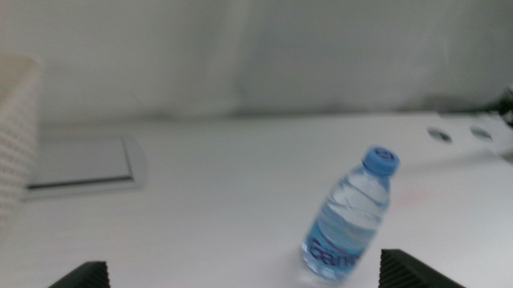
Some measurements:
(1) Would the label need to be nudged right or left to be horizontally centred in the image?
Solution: Left.
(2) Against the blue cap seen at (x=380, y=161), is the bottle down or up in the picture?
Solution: Down.
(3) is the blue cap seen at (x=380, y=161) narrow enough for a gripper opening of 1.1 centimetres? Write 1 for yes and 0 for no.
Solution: 0
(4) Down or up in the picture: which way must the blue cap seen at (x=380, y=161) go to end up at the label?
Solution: Down.
